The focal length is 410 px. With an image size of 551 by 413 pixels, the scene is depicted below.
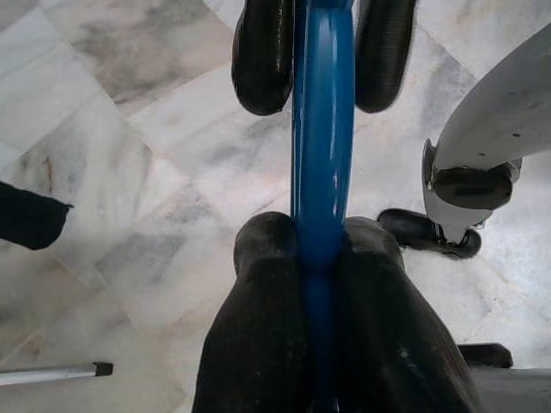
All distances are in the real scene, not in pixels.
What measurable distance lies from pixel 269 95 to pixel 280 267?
0.048 m

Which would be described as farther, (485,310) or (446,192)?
(485,310)

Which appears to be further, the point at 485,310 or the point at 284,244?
the point at 485,310

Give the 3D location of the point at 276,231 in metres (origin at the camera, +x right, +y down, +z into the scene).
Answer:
(0.000, 0.005, 0.083)

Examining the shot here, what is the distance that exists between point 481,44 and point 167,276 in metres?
0.812

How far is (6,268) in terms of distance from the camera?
86.7 centimetres

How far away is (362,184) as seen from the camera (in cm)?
79.9

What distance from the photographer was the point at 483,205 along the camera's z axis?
0.426 metres

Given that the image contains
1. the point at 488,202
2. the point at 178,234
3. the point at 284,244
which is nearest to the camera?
the point at 284,244

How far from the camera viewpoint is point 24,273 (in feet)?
2.815

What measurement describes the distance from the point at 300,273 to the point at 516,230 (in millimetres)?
809

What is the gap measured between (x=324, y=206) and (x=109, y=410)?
858 mm

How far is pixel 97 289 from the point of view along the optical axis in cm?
82.5

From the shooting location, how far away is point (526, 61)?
0.274 meters

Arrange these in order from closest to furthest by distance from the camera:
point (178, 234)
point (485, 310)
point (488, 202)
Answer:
1. point (488, 202)
2. point (485, 310)
3. point (178, 234)

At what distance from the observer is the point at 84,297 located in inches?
32.48

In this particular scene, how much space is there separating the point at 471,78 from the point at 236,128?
500mm

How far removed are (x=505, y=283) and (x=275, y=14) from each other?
789 mm

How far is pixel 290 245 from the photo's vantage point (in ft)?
0.260

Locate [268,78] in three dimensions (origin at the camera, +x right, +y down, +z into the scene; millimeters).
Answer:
(-2, -30, 97)

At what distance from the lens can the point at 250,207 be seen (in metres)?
0.825

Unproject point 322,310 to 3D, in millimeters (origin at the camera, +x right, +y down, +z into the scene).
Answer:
(9, 19, 73)
